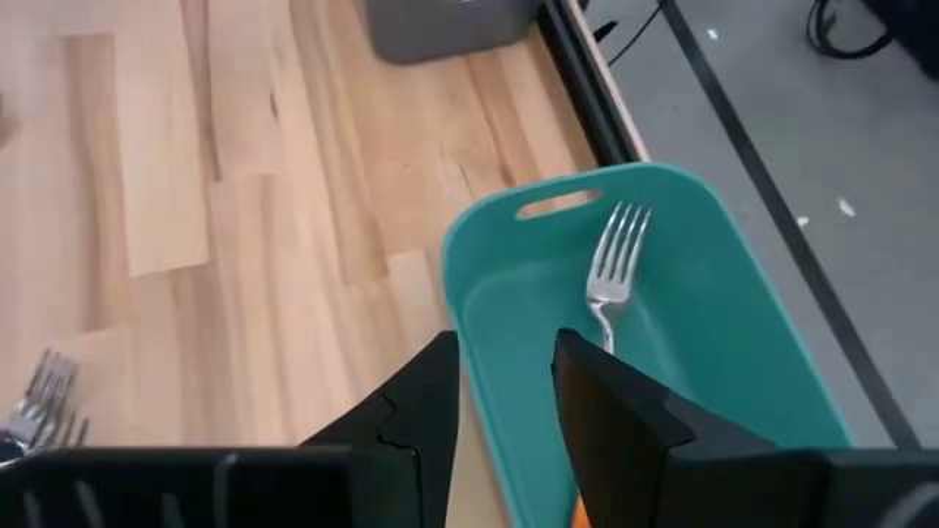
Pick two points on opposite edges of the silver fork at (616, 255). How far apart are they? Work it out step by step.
Physical size ≈ 6.8 cm
Opposite edges: (600, 323), (629, 205)
Size in the image = √((629 − 600)² + (323 − 205)²) = 122 px
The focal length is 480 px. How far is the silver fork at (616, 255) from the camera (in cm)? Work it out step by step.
Depth = focal length × physical size ÷ size in the image = 480 × 6.8 ÷ 122 = 26.8 cm
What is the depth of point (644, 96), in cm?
142.2
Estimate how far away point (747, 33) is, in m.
1.58
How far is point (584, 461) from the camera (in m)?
0.09
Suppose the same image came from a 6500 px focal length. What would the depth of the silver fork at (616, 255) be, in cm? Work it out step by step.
Depth = focal length × physical size ÷ size in the image = 6500 × 6.8 ÷ 122 = 362.3 cm
